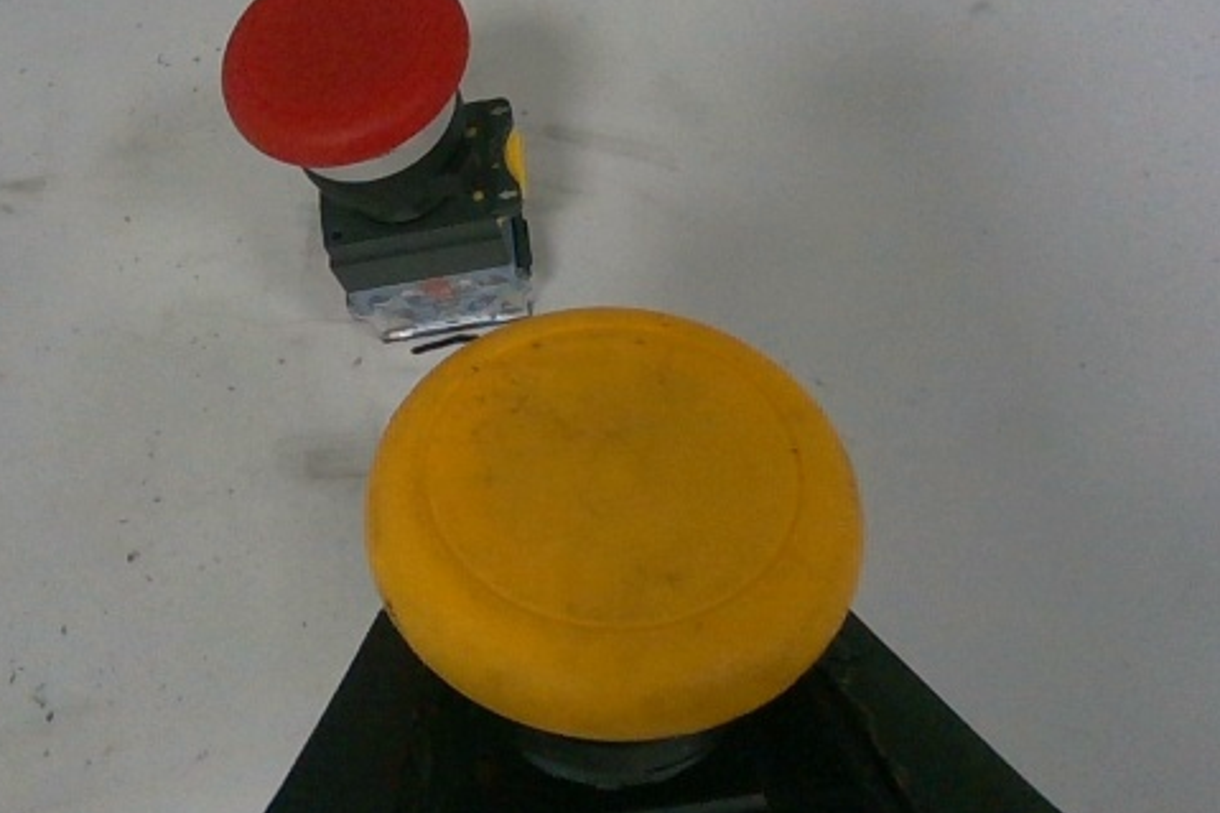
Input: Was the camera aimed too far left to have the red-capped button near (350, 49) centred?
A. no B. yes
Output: A.
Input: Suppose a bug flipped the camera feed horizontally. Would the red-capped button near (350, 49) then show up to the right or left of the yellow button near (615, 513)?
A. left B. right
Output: B.
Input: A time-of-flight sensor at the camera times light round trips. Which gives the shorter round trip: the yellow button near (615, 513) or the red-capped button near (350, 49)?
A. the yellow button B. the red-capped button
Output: A.
